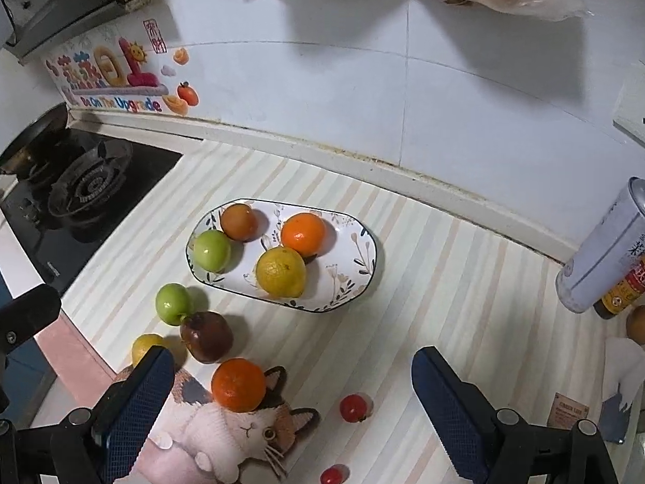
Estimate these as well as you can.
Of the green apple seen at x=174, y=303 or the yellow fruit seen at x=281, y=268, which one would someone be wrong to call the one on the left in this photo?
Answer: The yellow fruit
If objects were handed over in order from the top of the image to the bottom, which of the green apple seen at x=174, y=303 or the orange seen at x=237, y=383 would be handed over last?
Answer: The orange
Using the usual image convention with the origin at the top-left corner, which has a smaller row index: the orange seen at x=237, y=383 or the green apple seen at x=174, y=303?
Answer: The green apple
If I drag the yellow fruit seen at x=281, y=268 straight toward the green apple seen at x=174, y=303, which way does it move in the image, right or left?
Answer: Left
